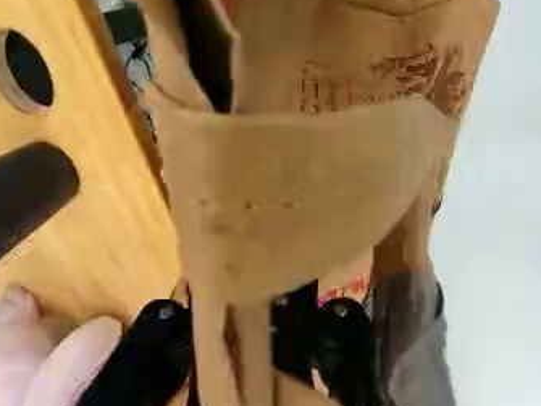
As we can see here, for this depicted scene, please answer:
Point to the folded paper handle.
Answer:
(288,188)

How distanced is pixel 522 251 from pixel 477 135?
33.5 cm

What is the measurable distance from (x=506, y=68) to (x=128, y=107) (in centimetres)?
82.0

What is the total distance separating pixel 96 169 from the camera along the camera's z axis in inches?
14.09

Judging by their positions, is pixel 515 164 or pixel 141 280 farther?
pixel 515 164

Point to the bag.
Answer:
(372, 33)

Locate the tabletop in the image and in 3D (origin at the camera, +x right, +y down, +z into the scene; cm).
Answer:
[102,212], at (-17.0, 0.9, 39.0)

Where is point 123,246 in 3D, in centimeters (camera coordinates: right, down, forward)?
(-15.3, 4.4, 40.6)

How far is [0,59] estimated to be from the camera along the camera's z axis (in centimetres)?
34.2

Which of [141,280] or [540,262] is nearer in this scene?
[141,280]

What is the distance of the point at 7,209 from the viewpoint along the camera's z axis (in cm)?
30.8

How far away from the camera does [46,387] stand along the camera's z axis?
39.9 centimetres

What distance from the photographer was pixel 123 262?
422 mm

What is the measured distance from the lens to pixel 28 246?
1.549ft

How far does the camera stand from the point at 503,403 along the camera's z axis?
1316 millimetres

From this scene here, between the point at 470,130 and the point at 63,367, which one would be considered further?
the point at 470,130

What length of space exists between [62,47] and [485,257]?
109.2 cm

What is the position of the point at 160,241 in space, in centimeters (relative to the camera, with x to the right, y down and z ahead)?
(-10.7, 3.7, 38.2)

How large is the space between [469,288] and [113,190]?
3.486ft

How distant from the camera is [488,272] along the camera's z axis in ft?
3.551
